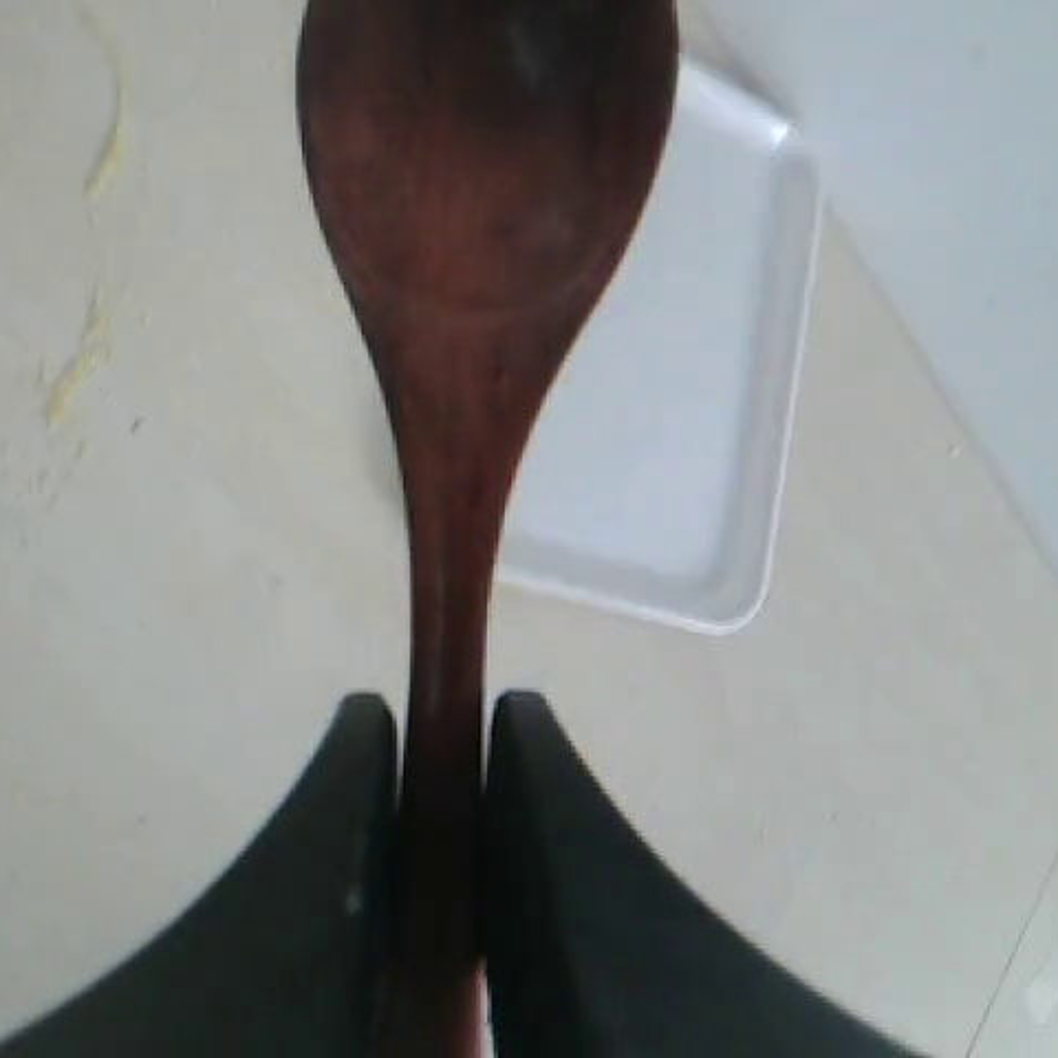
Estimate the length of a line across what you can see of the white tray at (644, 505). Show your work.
Real span ≈ 25.6 cm
Edges: (621, 612), (757, 101)
Span in pixels = √((757 − 621)² + (612 − 101)²) = 529 px
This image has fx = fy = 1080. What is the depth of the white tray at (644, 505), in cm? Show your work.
Distance = focal length × real span / span in pixels = 1080 × 25.6 / 529 = 52.3 cm
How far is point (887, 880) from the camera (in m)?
0.578
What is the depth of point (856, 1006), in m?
0.562
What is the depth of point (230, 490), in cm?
38.3
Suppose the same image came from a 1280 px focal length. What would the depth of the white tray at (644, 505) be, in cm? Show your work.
Distance = focal length × real span / span in pixels = 1280 × 25.6 / 529 = 61.9 cm
